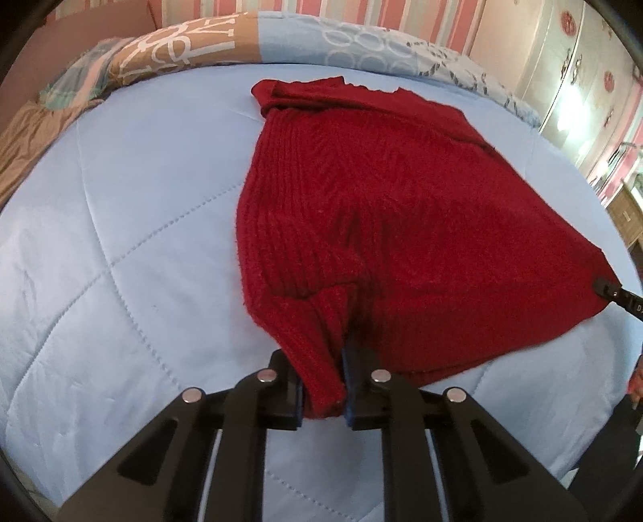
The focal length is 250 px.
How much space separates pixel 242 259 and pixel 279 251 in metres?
0.02

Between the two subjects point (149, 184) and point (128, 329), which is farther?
point (149, 184)

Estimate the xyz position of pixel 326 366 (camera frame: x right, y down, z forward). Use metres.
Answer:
(0.002, 0.039, 0.089)

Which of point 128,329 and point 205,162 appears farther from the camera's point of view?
point 205,162

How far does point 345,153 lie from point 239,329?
195 millimetres

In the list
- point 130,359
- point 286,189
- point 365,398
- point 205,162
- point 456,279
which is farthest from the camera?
point 205,162

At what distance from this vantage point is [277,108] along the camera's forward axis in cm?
28.3

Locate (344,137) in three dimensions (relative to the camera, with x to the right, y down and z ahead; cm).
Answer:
(2.6, -14.4, 25.8)

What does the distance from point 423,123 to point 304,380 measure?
0.39 meters

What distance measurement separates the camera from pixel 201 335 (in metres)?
0.13

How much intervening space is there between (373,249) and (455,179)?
16.3 cm

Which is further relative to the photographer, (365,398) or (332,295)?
(332,295)

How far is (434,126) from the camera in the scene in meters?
0.32

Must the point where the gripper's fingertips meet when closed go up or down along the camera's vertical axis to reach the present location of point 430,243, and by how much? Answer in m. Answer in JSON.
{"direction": "up", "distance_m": 0.050}

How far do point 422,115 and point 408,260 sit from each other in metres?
0.31

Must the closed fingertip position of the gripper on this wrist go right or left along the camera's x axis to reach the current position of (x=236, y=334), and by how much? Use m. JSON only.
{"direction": "left", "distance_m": 0.049}

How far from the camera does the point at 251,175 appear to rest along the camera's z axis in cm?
19.2

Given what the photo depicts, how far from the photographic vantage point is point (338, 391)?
82 millimetres

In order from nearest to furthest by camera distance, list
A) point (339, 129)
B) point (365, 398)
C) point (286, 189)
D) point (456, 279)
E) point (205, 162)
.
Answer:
point (365, 398)
point (456, 279)
point (286, 189)
point (205, 162)
point (339, 129)

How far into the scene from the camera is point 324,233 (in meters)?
0.16

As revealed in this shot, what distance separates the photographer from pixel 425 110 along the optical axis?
1.165ft

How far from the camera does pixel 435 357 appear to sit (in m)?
0.13

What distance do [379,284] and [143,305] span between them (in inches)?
6.06

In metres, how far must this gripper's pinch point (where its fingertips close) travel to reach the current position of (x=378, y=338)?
0.03

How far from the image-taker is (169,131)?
0.871 ft

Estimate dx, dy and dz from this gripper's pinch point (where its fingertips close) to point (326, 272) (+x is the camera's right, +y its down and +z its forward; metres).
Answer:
(0.003, -0.030, 0.006)

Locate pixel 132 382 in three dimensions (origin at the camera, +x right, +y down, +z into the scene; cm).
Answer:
(-11.4, 7.1, 10.3)
